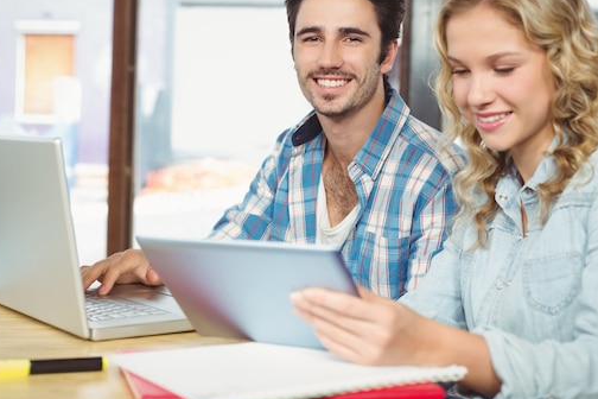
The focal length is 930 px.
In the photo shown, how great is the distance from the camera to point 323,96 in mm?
2057

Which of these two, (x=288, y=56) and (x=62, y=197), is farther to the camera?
(x=288, y=56)

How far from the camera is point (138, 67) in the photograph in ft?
12.6

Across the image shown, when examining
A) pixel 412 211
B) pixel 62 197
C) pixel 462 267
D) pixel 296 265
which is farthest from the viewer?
pixel 412 211

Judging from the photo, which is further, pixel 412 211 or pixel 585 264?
pixel 412 211

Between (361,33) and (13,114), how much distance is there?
6.33m

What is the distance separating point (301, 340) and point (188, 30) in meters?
2.85

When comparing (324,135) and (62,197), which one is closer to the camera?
(62,197)

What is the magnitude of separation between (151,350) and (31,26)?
282 inches

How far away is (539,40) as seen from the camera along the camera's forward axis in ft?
4.16

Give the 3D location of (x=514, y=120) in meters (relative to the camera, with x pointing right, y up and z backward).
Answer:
(0.30, 0.11, -1.30)

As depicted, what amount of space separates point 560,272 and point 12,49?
24.1 feet

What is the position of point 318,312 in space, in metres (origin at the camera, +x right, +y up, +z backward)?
(0.02, -0.12, -0.99)

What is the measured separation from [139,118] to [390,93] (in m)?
2.00

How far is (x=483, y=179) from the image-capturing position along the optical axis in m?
1.44

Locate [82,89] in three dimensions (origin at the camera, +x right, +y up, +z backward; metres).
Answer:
(-1.74, 0.88, -7.47)

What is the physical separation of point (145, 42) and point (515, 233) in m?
2.74

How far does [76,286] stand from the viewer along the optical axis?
4.17 feet

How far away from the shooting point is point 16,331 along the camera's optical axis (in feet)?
4.47

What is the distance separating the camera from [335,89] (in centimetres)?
206

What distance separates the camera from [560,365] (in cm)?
107

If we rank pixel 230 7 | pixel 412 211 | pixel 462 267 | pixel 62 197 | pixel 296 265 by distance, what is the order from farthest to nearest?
1. pixel 230 7
2. pixel 412 211
3. pixel 462 267
4. pixel 62 197
5. pixel 296 265

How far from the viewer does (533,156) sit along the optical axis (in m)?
1.37
